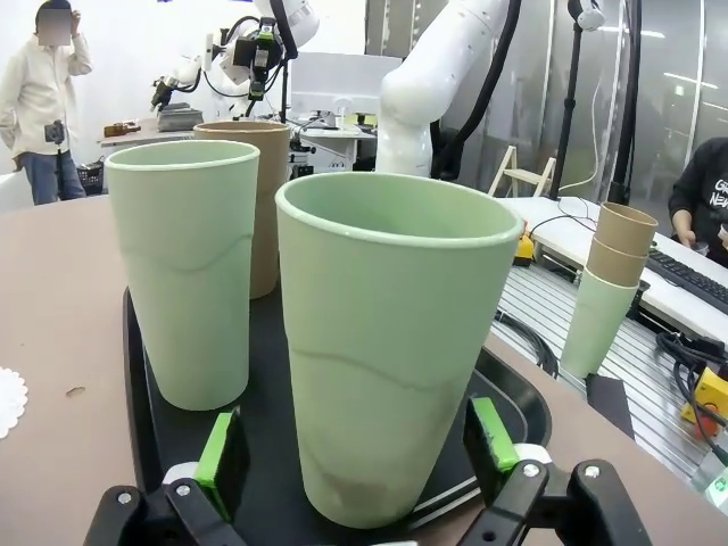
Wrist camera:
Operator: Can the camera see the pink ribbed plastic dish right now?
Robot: No.
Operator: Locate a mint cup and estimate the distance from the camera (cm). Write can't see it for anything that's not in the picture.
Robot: (x=393, y=364), 12.5 cm
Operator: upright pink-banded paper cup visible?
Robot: No.
